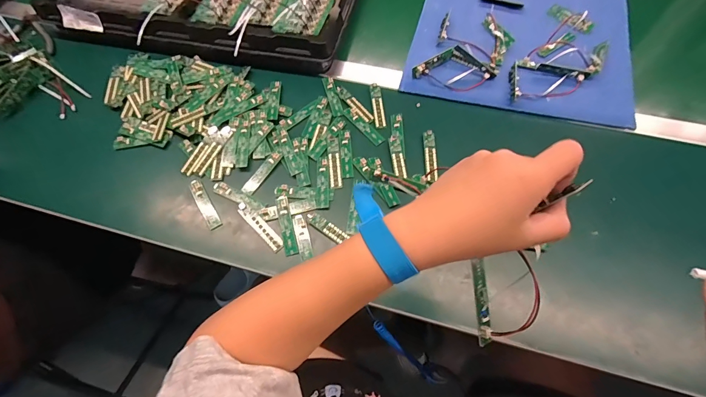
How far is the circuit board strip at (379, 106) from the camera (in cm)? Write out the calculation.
Edges: (373, 83), (380, 128)
True span ≈ 7.5 cm
Apparent span = √((380 - 373)² + (128 - 83)²) = 46 px
Focal length ≈ 350 px
Depth = focal length × true span / apparent span = 350 × 7.5 / 46 = 57.1 cm
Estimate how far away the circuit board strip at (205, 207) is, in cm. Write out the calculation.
Edges: (192, 180), (217, 228)
True span ≈ 7.7 cm
Apparent span = √((217 - 192)² + (228 - 180)²) = 54 px
Depth = focal length × true span / apparent span = 350 × 7.7 / 54 = 49.9 cm
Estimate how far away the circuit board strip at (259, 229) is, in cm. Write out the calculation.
Edges: (238, 206), (279, 250)
True span ≈ 8.2 cm
Apparent span = √((279 - 238)² + (250 - 206)²) = 60 px
Depth = focal length × true span / apparent span = 350 × 8.2 / 60 = 47.8 cm
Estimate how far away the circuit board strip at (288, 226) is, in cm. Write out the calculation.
Edges: (280, 196), (292, 255)
True span ≈ 8.3 cm
Apparent span = √((292 - 280)² + (255 - 196)²) = 60 px
Depth = focal length × true span / apparent span = 350 × 8.3 / 60 = 48.4 cm
